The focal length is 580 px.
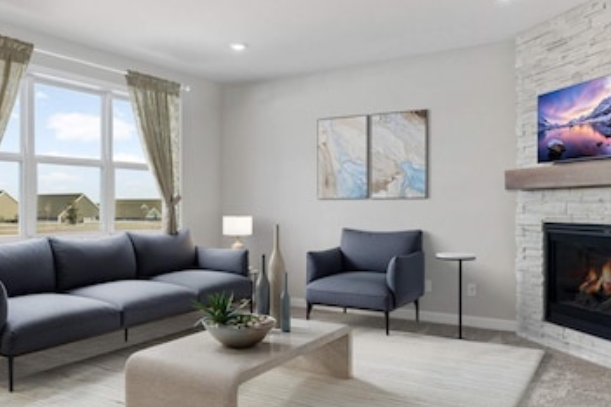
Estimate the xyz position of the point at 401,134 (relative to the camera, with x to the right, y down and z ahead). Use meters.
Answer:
(0.94, -0.68, 5.85)

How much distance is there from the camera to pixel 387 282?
4916 millimetres

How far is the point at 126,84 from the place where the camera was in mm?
5569

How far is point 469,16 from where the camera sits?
4.60m

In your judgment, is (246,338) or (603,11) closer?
(246,338)

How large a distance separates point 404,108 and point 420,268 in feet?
5.31

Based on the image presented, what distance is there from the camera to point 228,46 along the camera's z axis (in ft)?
17.3

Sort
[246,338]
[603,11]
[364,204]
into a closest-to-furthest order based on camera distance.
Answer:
[246,338], [603,11], [364,204]

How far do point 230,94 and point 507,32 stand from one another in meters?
3.20

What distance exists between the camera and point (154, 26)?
467 centimetres

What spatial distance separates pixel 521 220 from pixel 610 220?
2.90 ft

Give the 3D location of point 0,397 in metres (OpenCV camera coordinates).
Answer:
(-1.78, 1.13, 3.22)

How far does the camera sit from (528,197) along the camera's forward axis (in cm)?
493

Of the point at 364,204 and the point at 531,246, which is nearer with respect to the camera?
the point at 531,246

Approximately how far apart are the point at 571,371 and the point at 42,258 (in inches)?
152

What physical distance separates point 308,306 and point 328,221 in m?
1.32

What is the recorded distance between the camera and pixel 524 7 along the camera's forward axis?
444 centimetres

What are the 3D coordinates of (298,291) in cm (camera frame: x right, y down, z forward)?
(-9, 99, 650)

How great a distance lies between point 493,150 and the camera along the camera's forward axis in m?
5.38

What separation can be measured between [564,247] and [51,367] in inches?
155

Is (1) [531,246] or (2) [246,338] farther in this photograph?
(1) [531,246]

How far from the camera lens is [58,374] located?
3.69 metres

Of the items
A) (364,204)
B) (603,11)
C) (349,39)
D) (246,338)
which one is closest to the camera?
(246,338)
